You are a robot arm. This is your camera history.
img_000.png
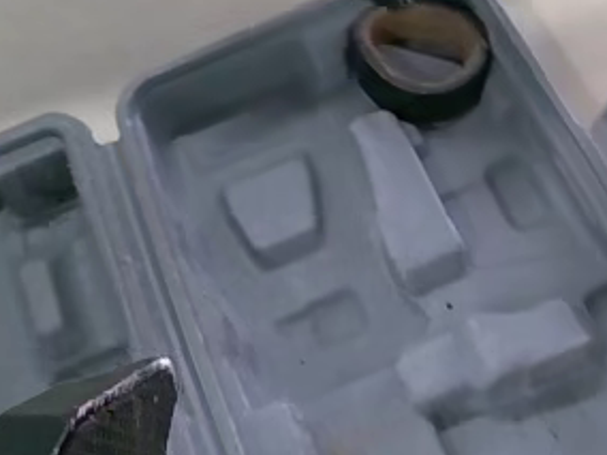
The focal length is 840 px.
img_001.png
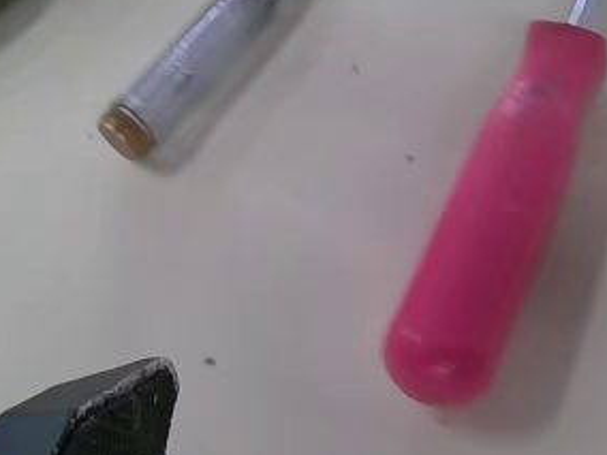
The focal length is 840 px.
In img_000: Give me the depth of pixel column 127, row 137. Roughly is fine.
Pixel column 127, row 137 sits about 26 cm away.
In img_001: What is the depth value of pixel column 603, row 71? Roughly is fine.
It's 18 cm away.
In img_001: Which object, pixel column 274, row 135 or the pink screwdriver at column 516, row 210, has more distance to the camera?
Pixel column 274, row 135 is deeper.
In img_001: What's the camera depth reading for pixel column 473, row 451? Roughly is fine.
I'd estimate 14 cm.
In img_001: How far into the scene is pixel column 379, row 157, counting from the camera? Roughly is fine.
Close to 18 cm.
